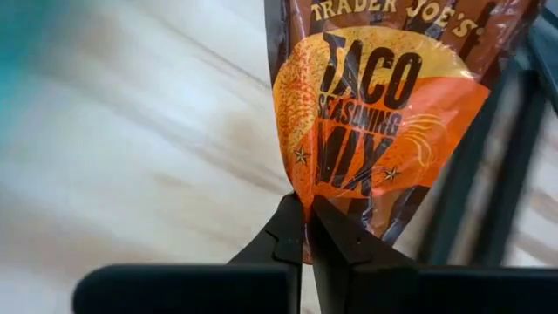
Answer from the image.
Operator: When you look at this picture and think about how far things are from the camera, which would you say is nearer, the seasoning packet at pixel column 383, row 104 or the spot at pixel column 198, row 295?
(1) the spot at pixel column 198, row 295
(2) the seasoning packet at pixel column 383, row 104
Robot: 1
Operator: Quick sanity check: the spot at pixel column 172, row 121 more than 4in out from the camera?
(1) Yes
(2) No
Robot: 1
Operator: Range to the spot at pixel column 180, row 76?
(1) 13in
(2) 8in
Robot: 2
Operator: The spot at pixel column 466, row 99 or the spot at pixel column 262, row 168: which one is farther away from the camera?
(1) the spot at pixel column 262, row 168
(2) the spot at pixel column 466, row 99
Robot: 1
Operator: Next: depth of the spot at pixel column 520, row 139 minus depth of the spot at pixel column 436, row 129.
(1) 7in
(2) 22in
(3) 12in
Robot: 1
